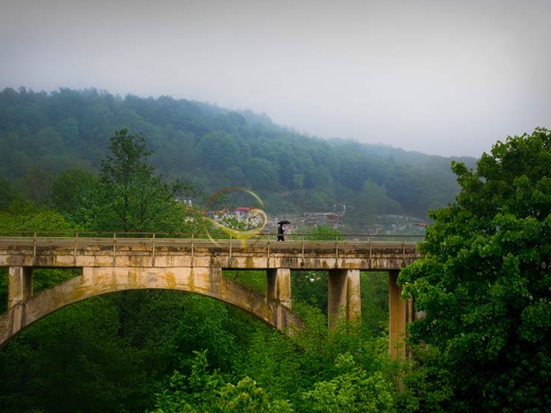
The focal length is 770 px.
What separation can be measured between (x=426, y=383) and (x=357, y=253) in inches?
323

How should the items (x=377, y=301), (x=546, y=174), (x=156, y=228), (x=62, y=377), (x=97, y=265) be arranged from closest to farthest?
(x=546, y=174) < (x=97, y=265) < (x=62, y=377) < (x=156, y=228) < (x=377, y=301)

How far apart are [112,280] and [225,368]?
403 inches

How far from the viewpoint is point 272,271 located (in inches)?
1245

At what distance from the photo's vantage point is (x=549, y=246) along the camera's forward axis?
853 inches

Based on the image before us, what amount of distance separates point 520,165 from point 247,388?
1072 centimetres

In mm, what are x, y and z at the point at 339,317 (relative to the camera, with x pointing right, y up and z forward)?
(2530, -4411, 30628)

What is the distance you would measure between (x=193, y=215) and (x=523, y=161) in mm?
31281

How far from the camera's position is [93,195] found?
156ft

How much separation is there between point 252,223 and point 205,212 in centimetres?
348

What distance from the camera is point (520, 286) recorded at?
844 inches

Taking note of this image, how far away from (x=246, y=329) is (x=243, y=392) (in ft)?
75.2

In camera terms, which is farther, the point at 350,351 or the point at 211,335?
the point at 211,335

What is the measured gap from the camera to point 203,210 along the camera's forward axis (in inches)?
2281

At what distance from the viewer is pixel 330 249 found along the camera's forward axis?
30735mm

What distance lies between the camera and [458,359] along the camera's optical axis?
22935mm

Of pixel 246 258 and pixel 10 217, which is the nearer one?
pixel 246 258

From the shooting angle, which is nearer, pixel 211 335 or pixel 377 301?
pixel 211 335

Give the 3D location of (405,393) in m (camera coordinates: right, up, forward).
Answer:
(3.91, -5.64, 23.25)

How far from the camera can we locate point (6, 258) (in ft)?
96.8

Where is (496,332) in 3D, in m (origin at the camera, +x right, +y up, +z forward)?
(6.16, -3.54, 21.68)

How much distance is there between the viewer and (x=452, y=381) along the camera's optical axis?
23.3 m

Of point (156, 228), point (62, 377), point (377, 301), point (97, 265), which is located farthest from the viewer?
point (377, 301)
